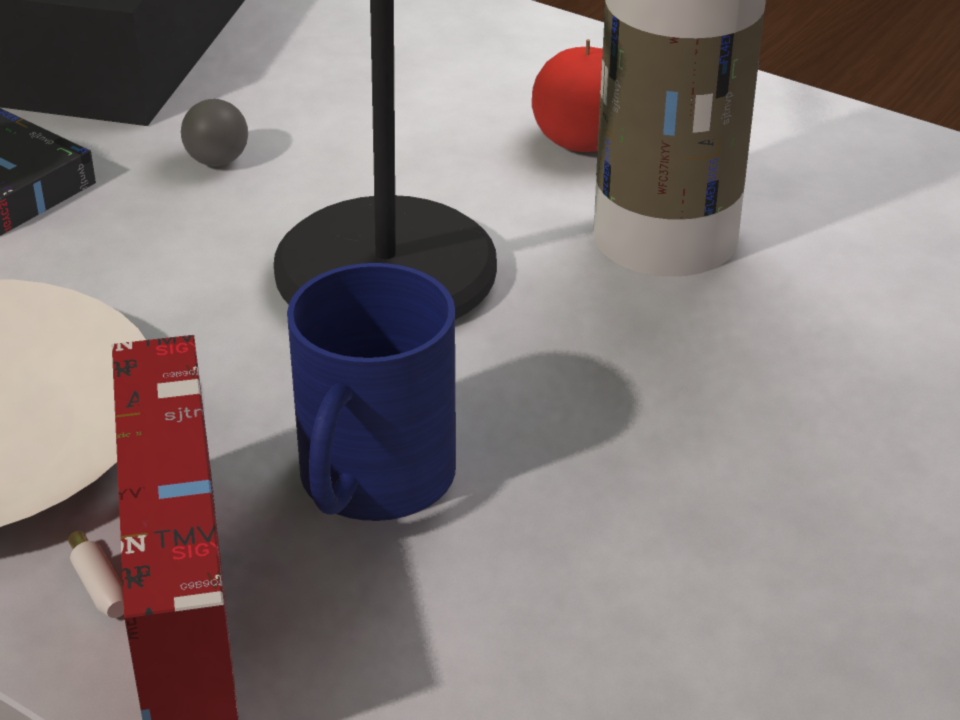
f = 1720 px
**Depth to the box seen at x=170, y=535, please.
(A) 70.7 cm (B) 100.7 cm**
(A)

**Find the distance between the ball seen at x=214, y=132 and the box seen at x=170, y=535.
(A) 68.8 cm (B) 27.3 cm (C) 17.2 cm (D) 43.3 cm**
(D)

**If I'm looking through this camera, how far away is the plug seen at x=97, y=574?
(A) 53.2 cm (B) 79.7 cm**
(B)

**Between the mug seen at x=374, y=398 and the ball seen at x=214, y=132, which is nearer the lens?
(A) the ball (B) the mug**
(B)

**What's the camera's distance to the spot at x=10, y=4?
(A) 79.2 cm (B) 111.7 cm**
(B)

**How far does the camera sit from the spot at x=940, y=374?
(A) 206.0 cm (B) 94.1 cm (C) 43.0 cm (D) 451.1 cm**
(B)

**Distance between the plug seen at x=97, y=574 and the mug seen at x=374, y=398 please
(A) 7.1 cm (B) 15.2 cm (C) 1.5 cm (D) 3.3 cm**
(B)

